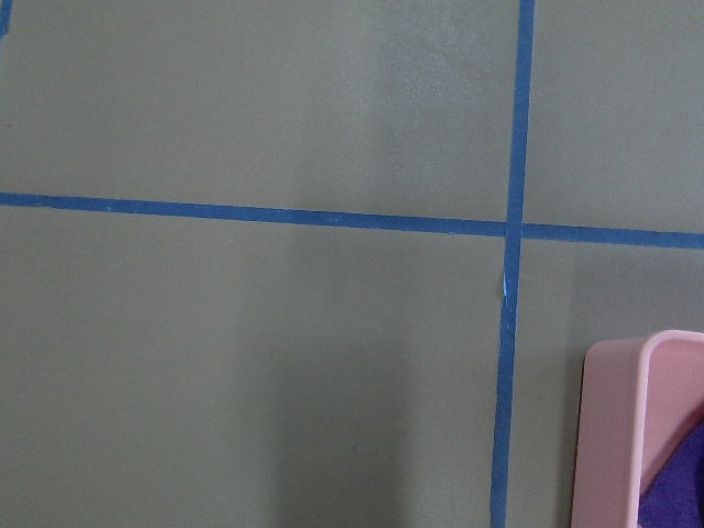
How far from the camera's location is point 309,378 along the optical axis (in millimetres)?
344

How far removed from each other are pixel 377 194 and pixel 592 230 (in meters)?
0.143

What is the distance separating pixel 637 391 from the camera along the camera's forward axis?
0.227 meters

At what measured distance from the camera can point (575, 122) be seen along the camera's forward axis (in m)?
0.341

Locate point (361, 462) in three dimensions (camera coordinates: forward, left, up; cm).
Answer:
(33.5, -0.5, -13.2)

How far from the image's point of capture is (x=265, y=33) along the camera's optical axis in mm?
373

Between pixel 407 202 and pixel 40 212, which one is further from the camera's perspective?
pixel 40 212

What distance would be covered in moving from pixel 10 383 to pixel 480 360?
334mm

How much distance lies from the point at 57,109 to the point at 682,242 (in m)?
0.452

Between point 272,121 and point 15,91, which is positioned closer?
point 272,121

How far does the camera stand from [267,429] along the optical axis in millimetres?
343

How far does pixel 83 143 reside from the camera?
38.0 centimetres

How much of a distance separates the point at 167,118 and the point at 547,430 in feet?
1.117

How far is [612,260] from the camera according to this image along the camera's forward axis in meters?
0.330

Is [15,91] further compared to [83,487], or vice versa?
[15,91]

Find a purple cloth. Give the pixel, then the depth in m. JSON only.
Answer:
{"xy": [677, 498], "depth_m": 0.305}

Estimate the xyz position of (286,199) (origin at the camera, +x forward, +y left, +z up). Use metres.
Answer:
(0.359, 0.047, 0.044)

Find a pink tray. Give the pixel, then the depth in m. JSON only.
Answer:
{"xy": [616, 441], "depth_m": 0.248}

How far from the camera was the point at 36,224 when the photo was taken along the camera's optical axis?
378 millimetres
